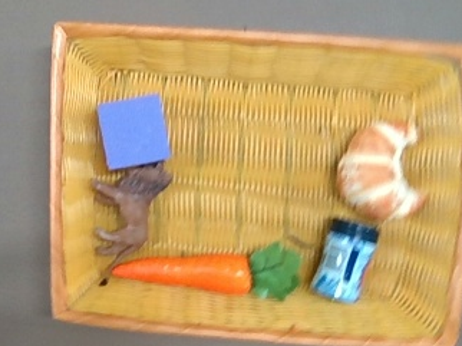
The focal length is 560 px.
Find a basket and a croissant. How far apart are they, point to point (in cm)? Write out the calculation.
Basket: at (264, 109), depth: about 56.8 cm
Croissant: at (373, 185), depth: about 52.9 cm
Gap across the image: about 12.6 cm
Depth gap = 56.8 - 52.9 = 3.9 cm
Distance = sqrt(gap across the image^2 + depth gap^2) = sqrt(12.6^2 + 3.9^2) = 13.2 cm
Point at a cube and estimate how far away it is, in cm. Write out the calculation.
Pixel: (134, 131)
Edge pixels: (102, 138), (165, 126)
Size in the image = sqrt((165 - 102)^2 + (138 - 126)^2) = 64 px
Physical size: about 6.0 cm
Depth = focal length * physical size / size in the image = 560 * 6.0 / 64 = 52.5 cm
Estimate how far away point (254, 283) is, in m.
0.56
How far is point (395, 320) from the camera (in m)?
0.56
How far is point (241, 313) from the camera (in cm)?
55.3
